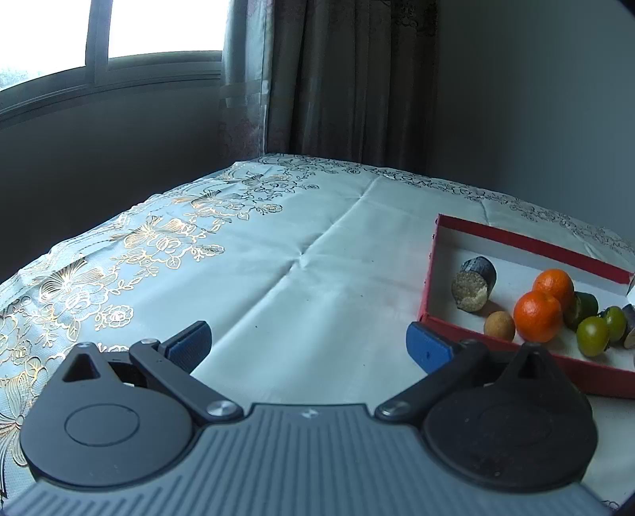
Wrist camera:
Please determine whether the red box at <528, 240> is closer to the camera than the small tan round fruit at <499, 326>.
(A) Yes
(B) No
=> B
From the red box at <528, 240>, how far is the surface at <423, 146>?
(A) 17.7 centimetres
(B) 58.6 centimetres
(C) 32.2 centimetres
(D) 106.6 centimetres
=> D
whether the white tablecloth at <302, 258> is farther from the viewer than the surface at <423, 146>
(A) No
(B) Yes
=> A
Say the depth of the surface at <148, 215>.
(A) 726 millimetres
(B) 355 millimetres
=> B
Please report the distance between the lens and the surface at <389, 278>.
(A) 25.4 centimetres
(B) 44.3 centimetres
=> A
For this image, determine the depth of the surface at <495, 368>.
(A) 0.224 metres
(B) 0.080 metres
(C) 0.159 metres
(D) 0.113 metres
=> B
